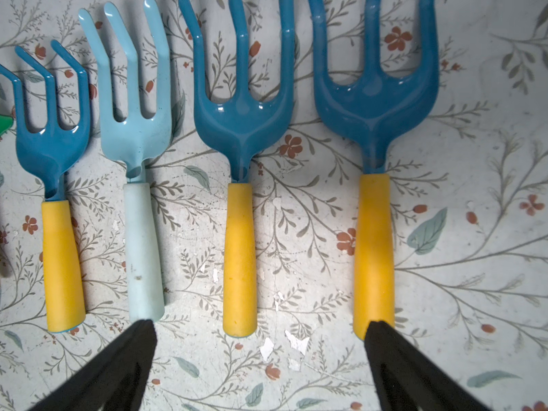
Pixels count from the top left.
the spot at pixel (118, 192) distance to camera - 19 cm
the spot at pixel (164, 222) distance to camera - 19 cm
the spot at pixel (239, 108) distance to camera - 16 cm
the spot at pixel (178, 104) distance to camera - 18 cm
the spot at pixel (236, 233) distance to camera - 16 cm
